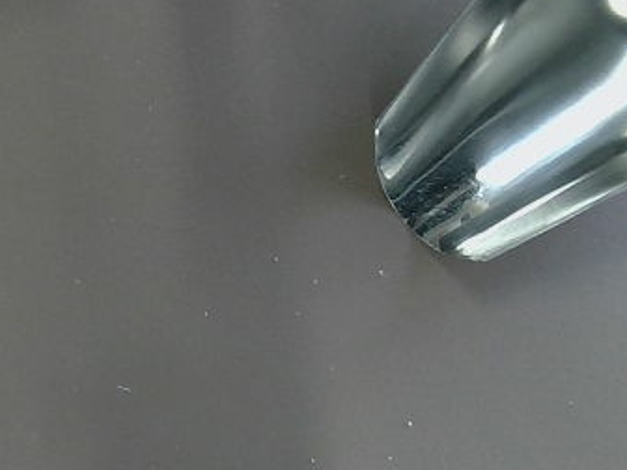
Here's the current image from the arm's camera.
Operator: Need depth of pixel column 234, row 420 from the camera. Report lengths in centimeters. Tell me briefly.
Robot: Depth: 35.4 centimeters.
Operator: Compute the depth of the metal scoop seen at column 568, row 75 in camera coordinates. Report lengths in centimeters. Answer in a sentence.
Robot: It's roughly 32.5 centimeters from the lens.
Operator: Estimate the distance from the camera to pixel column 325, row 73. Report lengths in centimeters. Tell me briefly.
Robot: Around 36.5 centimeters.
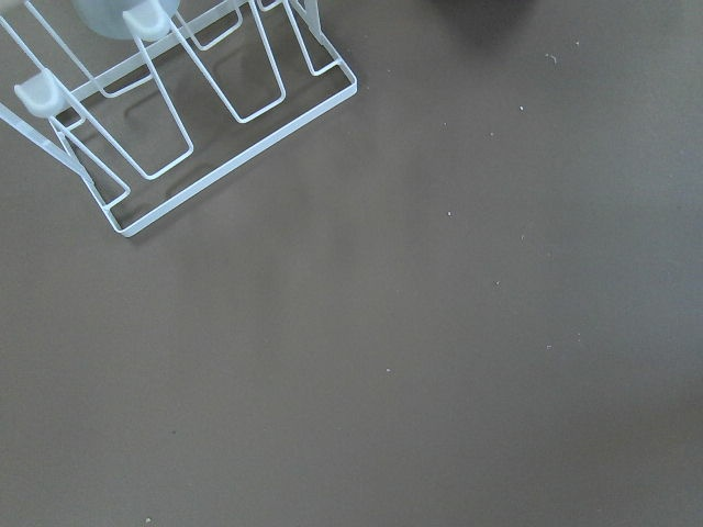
Operator: Need depth of pixel column 222, row 355 from the camera. Report lengths in centimeters. Tell me briefly.
Robot: Depth: 38.9 centimeters.
Operator: Compute the depth of pixel column 666, row 315 in camera coordinates. Report lengths in centimeters. Answer in a sentence.
Robot: It's roughly 38.8 centimeters from the lens.
Operator: Estimate the distance from the camera to pixel column 299, row 100. Report lengths in centimeters. Tell me briefly.
Robot: Around 43.0 centimeters.
